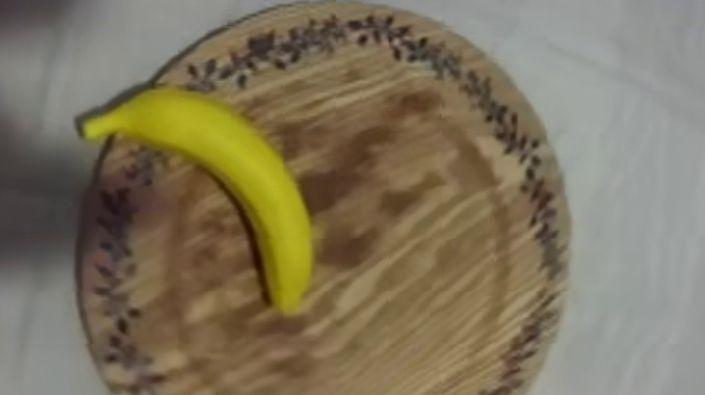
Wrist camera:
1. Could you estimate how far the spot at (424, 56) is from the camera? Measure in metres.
0.38 metres
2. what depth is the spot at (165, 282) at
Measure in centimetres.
34 centimetres
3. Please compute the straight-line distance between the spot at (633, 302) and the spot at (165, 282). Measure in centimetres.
35 centimetres
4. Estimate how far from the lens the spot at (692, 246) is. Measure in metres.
0.49 metres
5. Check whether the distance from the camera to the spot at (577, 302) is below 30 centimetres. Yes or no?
no
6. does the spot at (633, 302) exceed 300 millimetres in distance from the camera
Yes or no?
yes
